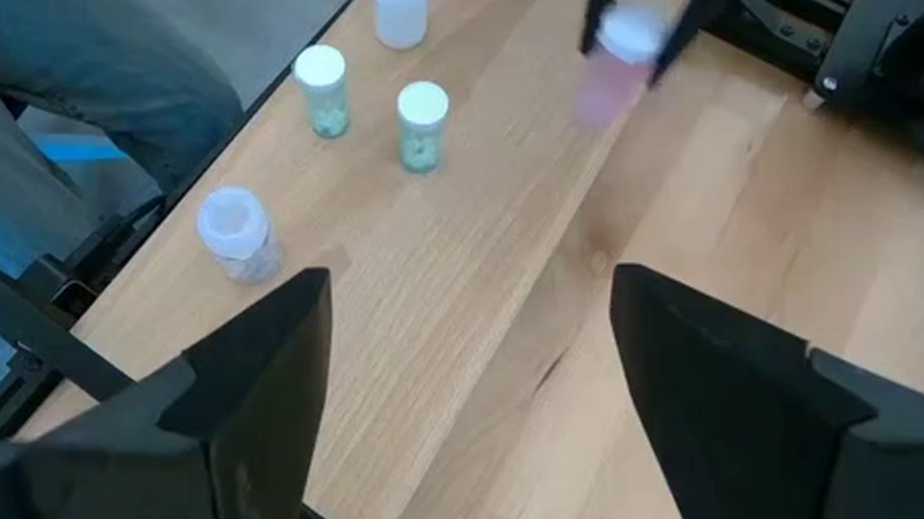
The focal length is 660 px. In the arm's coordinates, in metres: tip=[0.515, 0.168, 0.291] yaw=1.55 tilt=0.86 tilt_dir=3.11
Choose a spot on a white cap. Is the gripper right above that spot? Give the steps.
White cap: at (228, 220)
Spot straight below the gripper: (436, 466)
Offset right in the picture ≈ -0.102 m
Offset up in the picture ≈ 0.096 m
Picture right, in the arm's axes = (cos(yaw), sin(yaw)) = (cos(1.55), sin(1.55)) = (0.021, 1.000)
Picture up, in the arm's axes = (-sin(yaw), cos(yaw)) = (-1.000, 0.021)
Move = offset right × picture right + offset up × picture up = -0.102 × (0.021, 1.000) + 0.096 × (-1.000, 0.021) = (-0.098, -0.100) m
Goal = tip + move = (0.515, 0.168) + (-0.098, -0.100) = (0.417, 0.068) m
Distance to move = √((-0.098)² + (-0.100)²) = 0.140 m
Lined up (within 0.02 m)? 0.140 ≥ 0.02, so no
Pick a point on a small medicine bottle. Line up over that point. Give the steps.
Small medicine bottle: at (320, 64)
Spot straight below the gripper: (436, 466)
Offset right in the picture ≈ -0.066 m
Offset up in the picture ≈ 0.187 m
Picture right, in the arm's axes = (cos(yaw), sin(yaw)) = (cos(1.55), sin(1.55)) = (0.021, 1.000)
Picture up, in the arm's axes = (-sin(yaw), cos(yaw)) = (-1.000, 0.021)
Move = offset right × picture right + offset up × picture up = -0.066 × (0.021, 1.000) + 0.187 × (-1.000, 0.021) = (-0.188, -0.062) m
Goal = tip + move = (0.515, 0.168) + (-0.188, -0.062) = (0.327, 0.106) m
Distance to move = √((-0.188)² + (-0.062)²) = 0.198 m
Lined up before the move (within 0.02 m)? 0.198 ≥ 0.02, so no
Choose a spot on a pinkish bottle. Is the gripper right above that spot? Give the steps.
Pinkish bottle: at (631, 33)
Spot straight below the gripper: (436, 466)
Offset right in the picture ≈ 0.070 m
Offset up in the picture ≈ 0.138 m
Picture right, in the arm's axes = (cos(yaw), sin(yaw)) = (cos(1.55), sin(1.55)) = (0.021, 1.000)
Picture up, in the arm's axes = (-sin(yaw), cos(yaw)) = (-1.000, 0.021)
Move = offset right × picture right + offset up × picture up = 0.070 × (0.021, 1.000) + 0.138 × (-1.000, 0.021) = (-0.137, 0.073) m
Goal = tip + move = (0.515, 0.168) + (-0.137, 0.073) = (0.378, 0.241) m
Distance to move = √((-0.137)² + 0.073²) = 0.155 m
Lined up (within 0.02 m)? 0.155 ≥ 0.02, so no
